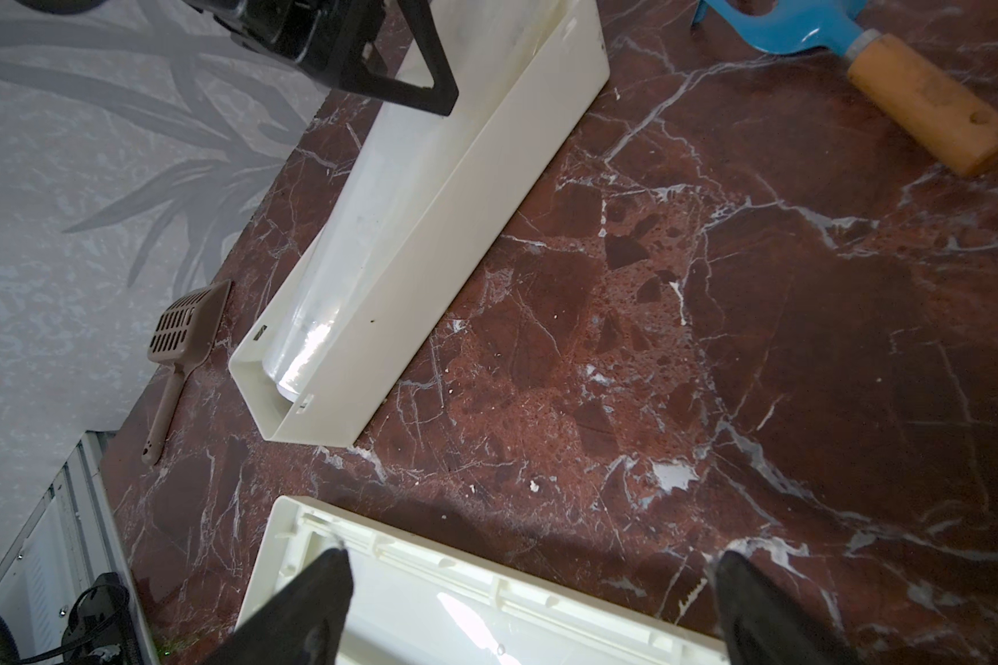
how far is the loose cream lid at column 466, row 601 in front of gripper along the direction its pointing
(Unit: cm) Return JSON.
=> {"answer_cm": 7.3}
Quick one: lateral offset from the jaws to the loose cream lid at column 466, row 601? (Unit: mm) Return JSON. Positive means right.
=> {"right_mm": -35}
